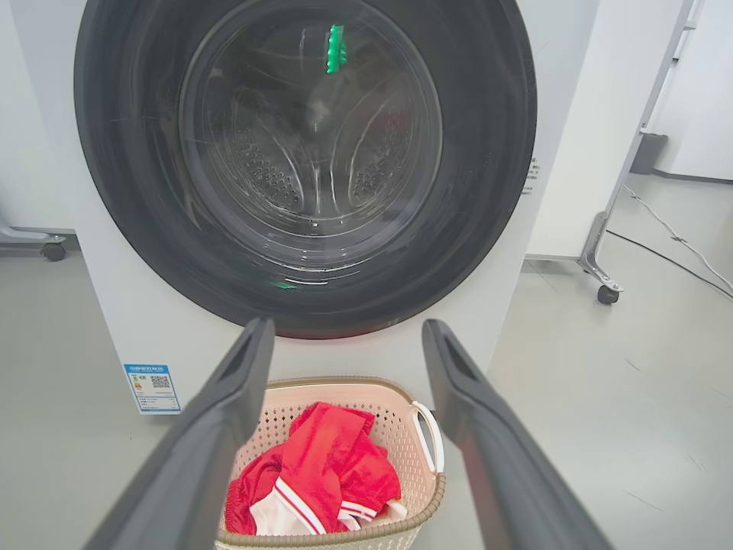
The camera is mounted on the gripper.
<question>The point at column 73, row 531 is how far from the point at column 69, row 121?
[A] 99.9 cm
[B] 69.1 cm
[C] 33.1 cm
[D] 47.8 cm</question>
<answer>[D]</answer>
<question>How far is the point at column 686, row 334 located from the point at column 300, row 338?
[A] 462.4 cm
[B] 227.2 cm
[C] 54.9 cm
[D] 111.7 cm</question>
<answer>[D]</answer>
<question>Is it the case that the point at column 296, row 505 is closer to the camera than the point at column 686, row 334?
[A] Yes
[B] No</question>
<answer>[A]</answer>
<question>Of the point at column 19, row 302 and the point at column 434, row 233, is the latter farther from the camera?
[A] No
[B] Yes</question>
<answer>[A]</answer>
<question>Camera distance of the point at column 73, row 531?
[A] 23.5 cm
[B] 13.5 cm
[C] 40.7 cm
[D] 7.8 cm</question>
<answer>[C]</answer>
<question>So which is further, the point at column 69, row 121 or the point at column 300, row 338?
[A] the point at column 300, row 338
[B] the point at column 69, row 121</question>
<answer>[A]</answer>
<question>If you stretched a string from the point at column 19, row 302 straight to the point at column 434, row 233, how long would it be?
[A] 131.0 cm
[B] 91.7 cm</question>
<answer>[B]</answer>
